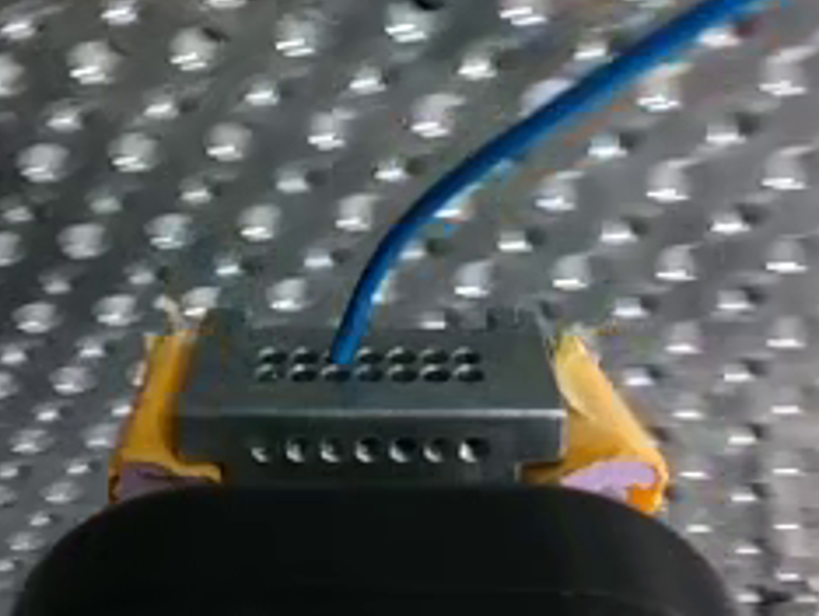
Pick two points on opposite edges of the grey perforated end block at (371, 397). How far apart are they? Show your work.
True size ≈ 4.0 cm
Edges: (180, 397), (558, 397)
Size in the image = 558 − 180 = 378 px
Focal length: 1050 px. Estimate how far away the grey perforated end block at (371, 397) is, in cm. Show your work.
Distance = focal length × true size ÷ size in the image = 1050 × 4.0 ÷ 378 = 11.1 cm
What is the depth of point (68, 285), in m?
0.23
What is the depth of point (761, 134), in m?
0.19
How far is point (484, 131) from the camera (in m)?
0.19
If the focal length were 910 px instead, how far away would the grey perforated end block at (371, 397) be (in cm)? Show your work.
Distance = focal length × true size ÷ size in the image = 910 × 4.0 ÷ 378 = 9.6 cm
